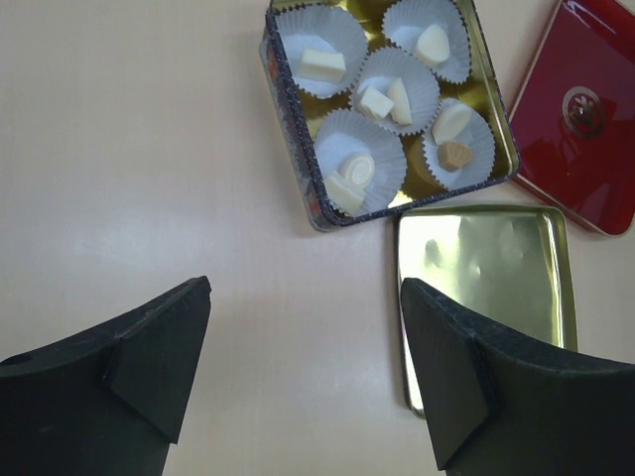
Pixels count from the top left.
find the forward offset of the small tan chocolate at (454, 154) from the fingertips along the tool axis -> 18.6 cm
Does the small tan chocolate at (454, 154) appear on the right-hand side relative to the gripper? Write 1 for yes and 0 for no. -> 1
How deep is the cream-white chocolate at (324, 66) relative to the fingertips, in the gripper's pointing direction? -> 21.5 cm
how far left or right do the fingers have to go to be in line with the cream-white chocolate at (324, 66) -> 1.0 cm to the right
